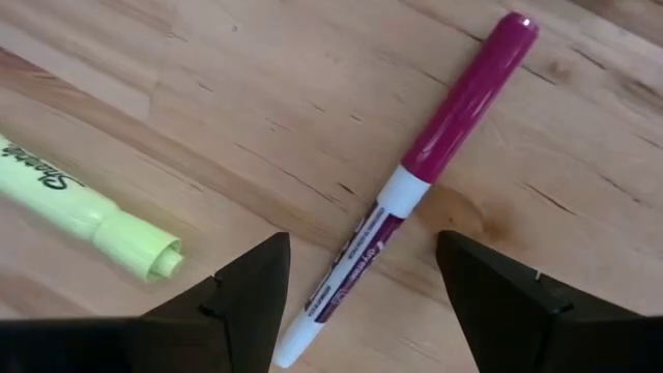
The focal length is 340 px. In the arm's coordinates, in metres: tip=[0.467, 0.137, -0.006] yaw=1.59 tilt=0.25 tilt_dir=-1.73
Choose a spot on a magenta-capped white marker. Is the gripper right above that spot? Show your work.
Magenta-capped white marker: pixel (414, 189)
Going straight down, the gripper lands at: (370, 243)
Gap right in the picture ≈ 0.012 m
Gap up in the picture ≈ 0.024 m
Picture right, in the arm's axes = (cos(yaw), sin(yaw)) = (cos(1.59), sin(1.59)) = (-0.019, 1.000)
Picture up, in the arm's axes = (-sin(yaw), cos(yaw)) = (-1.000, -0.019)
Move = gap right × picture right + gap up × picture up = 0.012 × (-0.019, 1.000) + 0.024 × (-1.000, -0.019) = (-0.024, 0.012) m
New position = tip + move = (0.467, 0.137) + (-0.024, 0.012) = (0.443, 0.149) m
Distance to move = √((-0.024)² + 0.012²) = 0.027 m
Lined up (within 0.02 m)? 0.027 ≥ 0.02, so no
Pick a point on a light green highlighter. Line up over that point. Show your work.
Light green highlighter: pixel (88, 211)
Going straight down, the gripper lands at: (370, 243)
Gap right in the picture ≈ -0.092 m
Gap up in the picture ≈ 0.009 m
Picture right, in the arm's axes = (cos(yaw), sin(yaw)) = (cos(1.59), sin(1.59)) = (-0.019, 1.000)
Picture up, in the arm's axes = (-sin(yaw), cos(yaw)) = (-1.000, -0.019)
Move = gap right × picture right + gap up × picture up = -0.092 × (-0.019, 1.000) + 0.009 × (-1.000, -0.019) = (-0.007, -0.092) m
New position = tip + move = (0.467, 0.137) + (-0.007, -0.092) = (0.460, 0.045) m
Distance to move = √((-0.007)² + (-0.092)²) = 0.092 m
Already lined up (within 0.02 m)? 0.092 ≥ 0.02, so no
